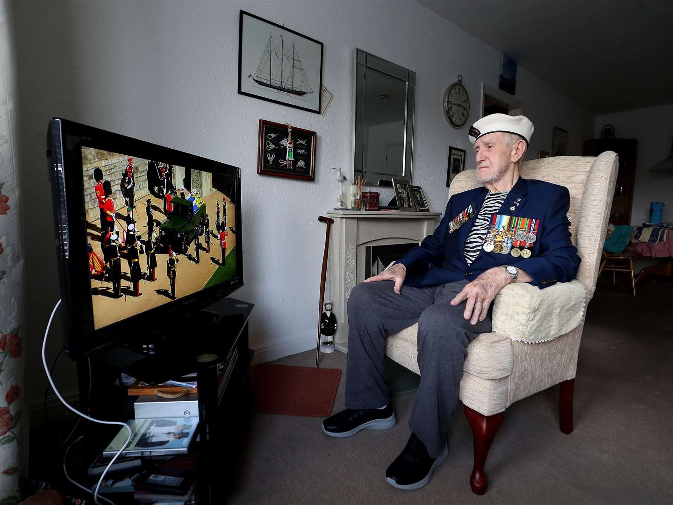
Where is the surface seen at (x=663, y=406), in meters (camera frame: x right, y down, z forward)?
(1.45, 0.68, 1.59)

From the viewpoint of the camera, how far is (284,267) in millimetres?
2026

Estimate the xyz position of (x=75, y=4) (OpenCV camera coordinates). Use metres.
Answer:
(-0.94, -0.90, 1.29)

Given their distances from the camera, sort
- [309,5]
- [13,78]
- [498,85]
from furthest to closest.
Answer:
[498,85], [309,5], [13,78]

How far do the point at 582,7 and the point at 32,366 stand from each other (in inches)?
153

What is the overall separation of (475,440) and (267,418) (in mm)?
791

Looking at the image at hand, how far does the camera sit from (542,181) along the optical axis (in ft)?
4.57

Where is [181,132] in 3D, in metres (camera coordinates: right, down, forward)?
(-0.69, -0.54, 1.59)

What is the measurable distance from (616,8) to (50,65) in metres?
3.56

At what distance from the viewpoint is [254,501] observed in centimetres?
101

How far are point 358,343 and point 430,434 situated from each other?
376mm

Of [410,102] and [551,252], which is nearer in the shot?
[551,252]

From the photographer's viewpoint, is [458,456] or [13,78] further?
[458,456]

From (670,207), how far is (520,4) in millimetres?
4392

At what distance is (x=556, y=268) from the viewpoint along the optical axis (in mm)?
1155

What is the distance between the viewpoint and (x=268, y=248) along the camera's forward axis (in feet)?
6.38

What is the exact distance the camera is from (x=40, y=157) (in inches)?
48.5

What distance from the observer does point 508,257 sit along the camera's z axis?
132cm

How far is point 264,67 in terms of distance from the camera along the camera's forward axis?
181cm

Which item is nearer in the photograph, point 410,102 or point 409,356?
point 409,356

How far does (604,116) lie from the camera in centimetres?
547

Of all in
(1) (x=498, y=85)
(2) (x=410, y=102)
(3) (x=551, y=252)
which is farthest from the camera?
(1) (x=498, y=85)

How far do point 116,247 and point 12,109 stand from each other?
1.31ft
